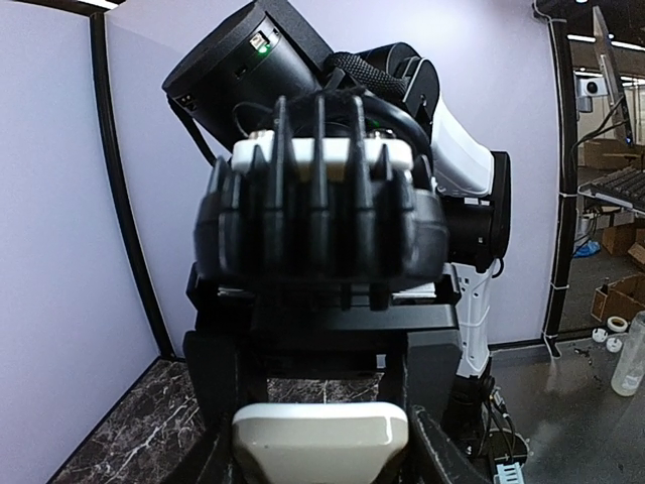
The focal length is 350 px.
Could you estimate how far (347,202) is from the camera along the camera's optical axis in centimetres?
6.0

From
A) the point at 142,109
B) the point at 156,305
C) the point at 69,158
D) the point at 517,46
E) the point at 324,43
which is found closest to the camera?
the point at 324,43

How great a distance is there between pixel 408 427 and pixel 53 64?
2.910 feet

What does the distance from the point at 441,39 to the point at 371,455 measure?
66.7cm

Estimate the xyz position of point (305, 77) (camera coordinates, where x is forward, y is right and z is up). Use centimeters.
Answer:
(14.5, -0.4, 7.6)

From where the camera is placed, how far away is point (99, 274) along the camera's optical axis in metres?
0.717

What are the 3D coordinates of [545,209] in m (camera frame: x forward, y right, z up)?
(0.595, 0.473, 0.070)

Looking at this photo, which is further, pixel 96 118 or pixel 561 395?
pixel 96 118

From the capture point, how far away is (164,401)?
682 millimetres

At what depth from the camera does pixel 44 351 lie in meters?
0.530

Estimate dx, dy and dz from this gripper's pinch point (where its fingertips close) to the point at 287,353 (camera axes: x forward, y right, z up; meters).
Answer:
(0.021, -0.011, 0.017)

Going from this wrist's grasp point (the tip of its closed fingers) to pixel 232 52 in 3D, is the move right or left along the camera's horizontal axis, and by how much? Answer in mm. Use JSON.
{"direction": "left", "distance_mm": 35}

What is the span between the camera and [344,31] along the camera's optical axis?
1.861 feet

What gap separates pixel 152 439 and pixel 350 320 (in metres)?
0.681

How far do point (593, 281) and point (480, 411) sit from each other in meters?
2.700

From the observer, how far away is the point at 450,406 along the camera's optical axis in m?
0.521

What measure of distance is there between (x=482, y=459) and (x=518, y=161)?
1.777ft

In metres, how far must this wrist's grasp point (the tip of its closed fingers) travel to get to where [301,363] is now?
0.026

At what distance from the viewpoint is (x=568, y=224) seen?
574 mm

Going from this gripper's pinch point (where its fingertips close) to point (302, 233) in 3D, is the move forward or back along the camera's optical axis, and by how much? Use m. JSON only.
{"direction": "back", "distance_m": 0.033}

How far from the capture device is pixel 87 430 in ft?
1.920

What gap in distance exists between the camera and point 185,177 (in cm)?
74.0

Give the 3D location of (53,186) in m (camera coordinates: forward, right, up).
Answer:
(0.590, -0.558, 0.123)

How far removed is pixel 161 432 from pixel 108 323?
303 mm

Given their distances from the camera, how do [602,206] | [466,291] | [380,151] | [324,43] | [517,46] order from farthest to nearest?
1. [602,206]
2. [517,46]
3. [466,291]
4. [324,43]
5. [380,151]

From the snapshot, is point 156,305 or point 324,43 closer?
point 324,43

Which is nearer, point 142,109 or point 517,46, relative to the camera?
point 517,46
